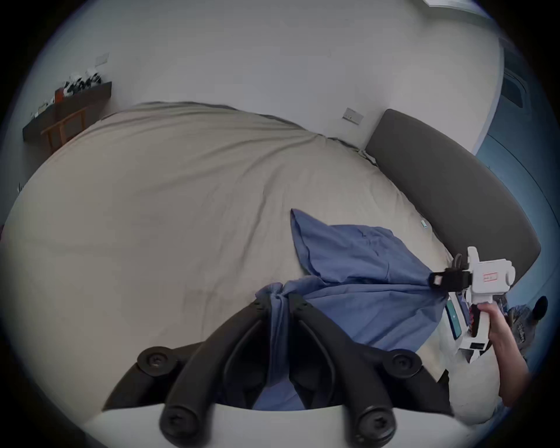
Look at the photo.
- front-most of the point at (217, 201), the point at (185, 338): The point at (185, 338)
- viewer distance to the point at (364, 119): 1100 mm
- closer to camera (the point at (407, 191) vs the point at (264, 155)): The point at (264, 155)
- depth offset the point at (378, 181) relative to the point at (221, 232): 534 mm
- the point at (217, 201) → the point at (185, 338) length: 237 mm
